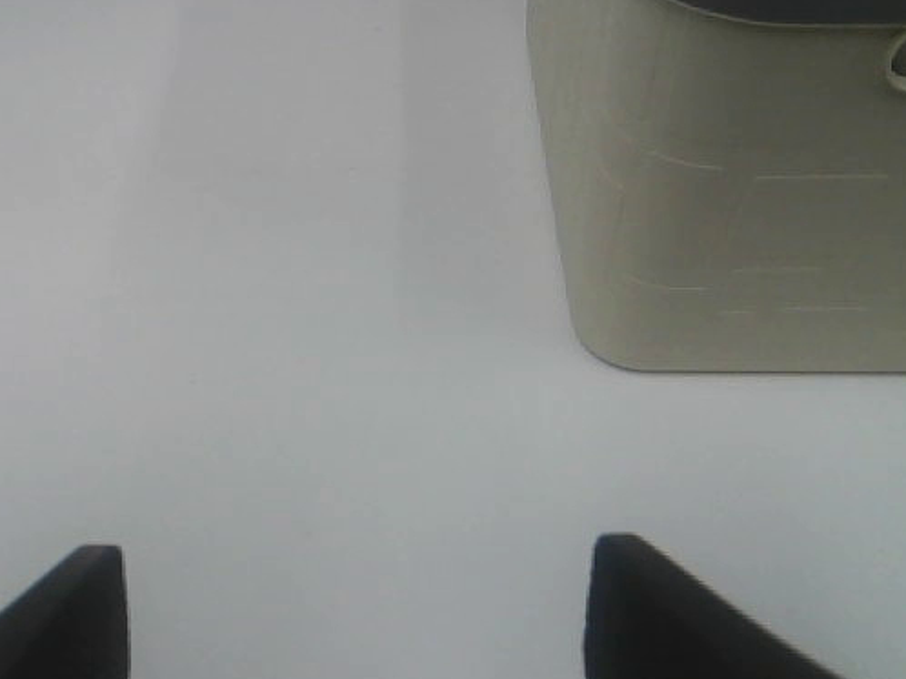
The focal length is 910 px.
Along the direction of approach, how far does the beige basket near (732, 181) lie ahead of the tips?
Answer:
22.8 cm
